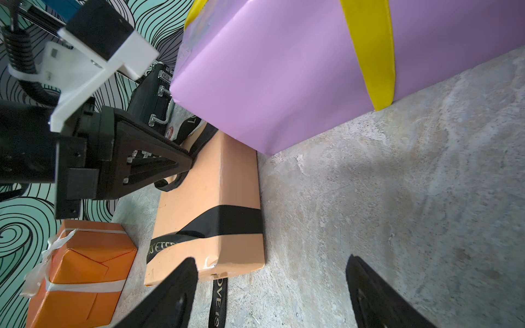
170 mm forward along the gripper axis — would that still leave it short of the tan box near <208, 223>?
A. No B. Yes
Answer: A.
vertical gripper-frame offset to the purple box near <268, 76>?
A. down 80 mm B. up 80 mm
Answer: B.
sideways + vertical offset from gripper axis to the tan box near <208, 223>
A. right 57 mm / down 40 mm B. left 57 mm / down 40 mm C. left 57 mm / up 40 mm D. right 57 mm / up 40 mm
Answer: B.
